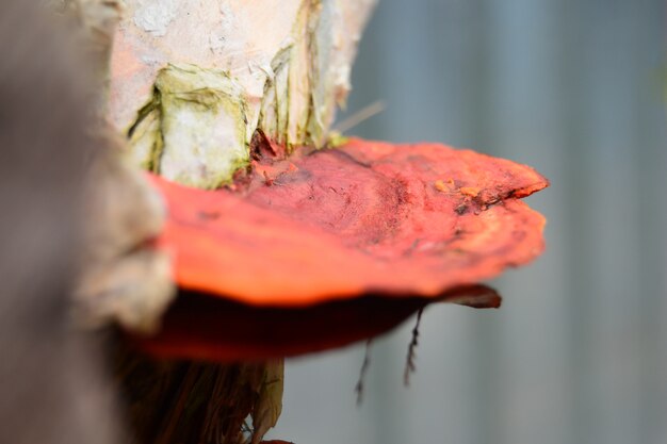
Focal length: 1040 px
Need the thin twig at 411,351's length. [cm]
Approx. 1.5 centimeters

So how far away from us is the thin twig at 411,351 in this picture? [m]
Approx. 0.194 meters

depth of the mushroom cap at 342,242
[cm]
Approx. 16.8 centimeters

